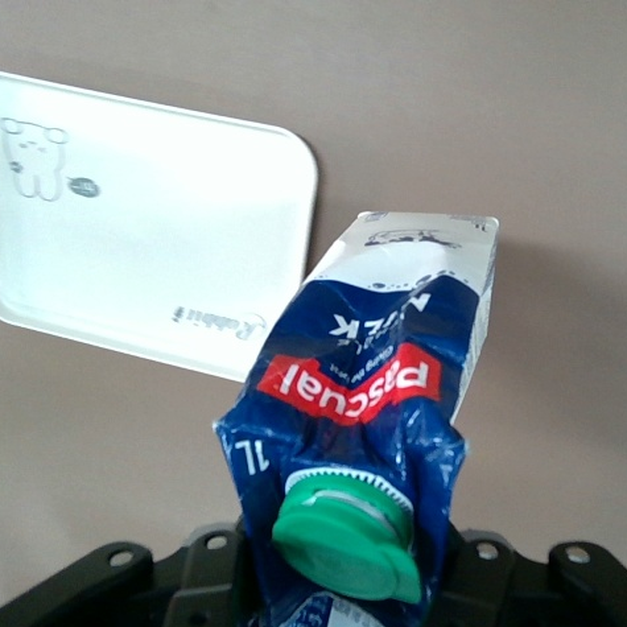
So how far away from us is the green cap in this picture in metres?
0.105m
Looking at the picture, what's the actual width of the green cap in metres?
0.030m
